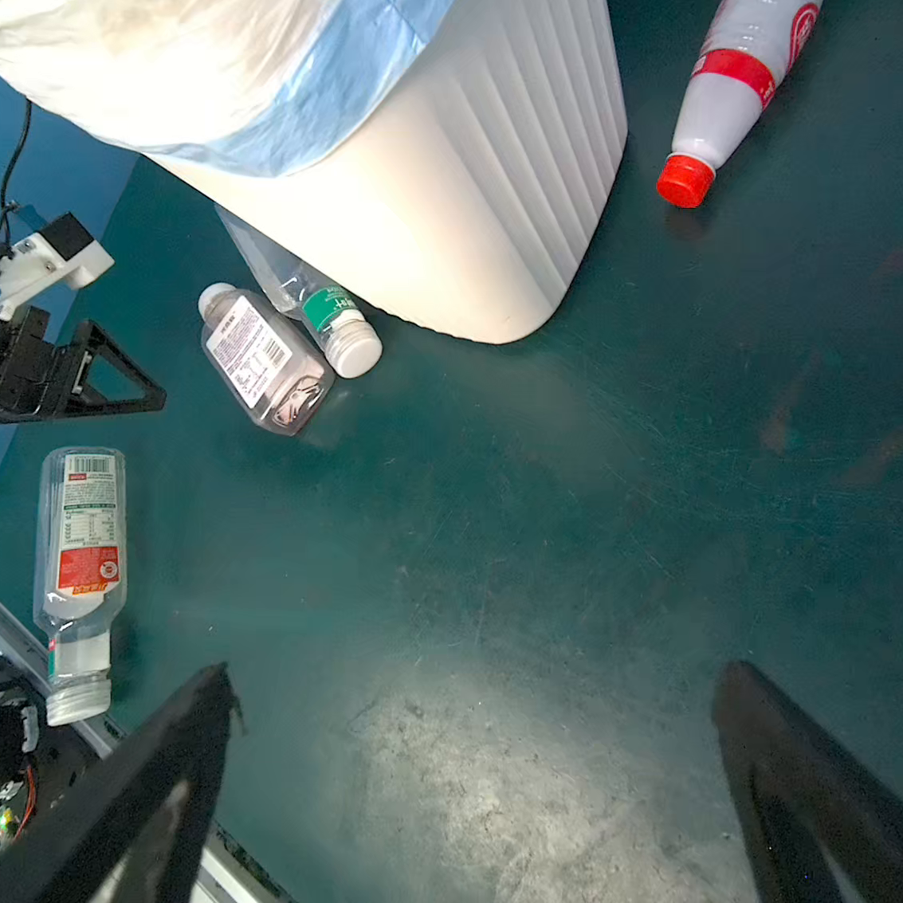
Give the depth of the ribbed cream bin seen at <446, 213> relative to the camera. Answer in inches. Write numbers in words.
nine inches
Give the depth of the red-capped white bottle seen at <765, 17> relative to the camera. Answer in inches. Write numbers in words.
twelve inches
How far should the hand move laterally to line up with the red-capped white bottle seen at <765, 17>? Answer in inches. Write numbers in words.
right seven inches
